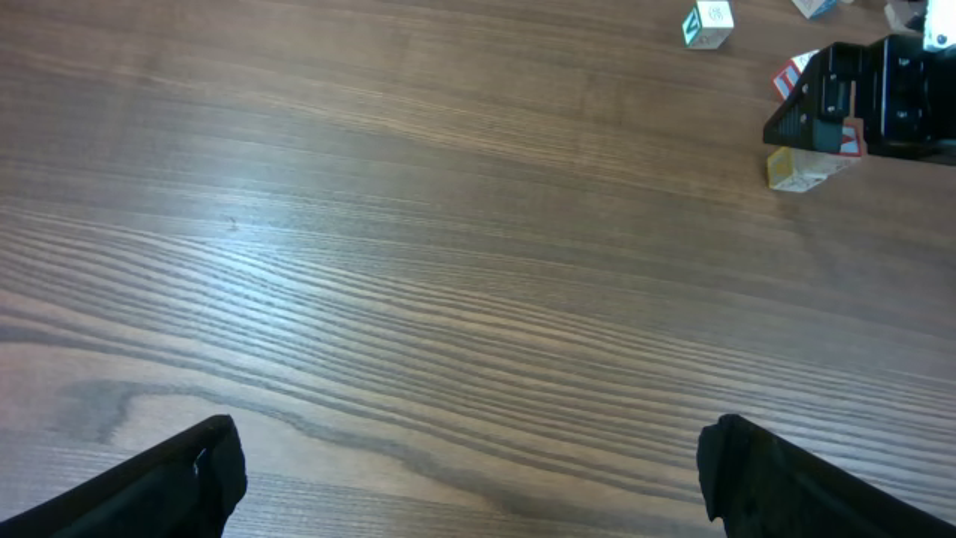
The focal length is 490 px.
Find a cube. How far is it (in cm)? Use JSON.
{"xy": [708, 23], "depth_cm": 42.8}
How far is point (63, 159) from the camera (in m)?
0.375
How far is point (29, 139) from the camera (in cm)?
37.7
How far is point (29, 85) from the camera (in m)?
0.389
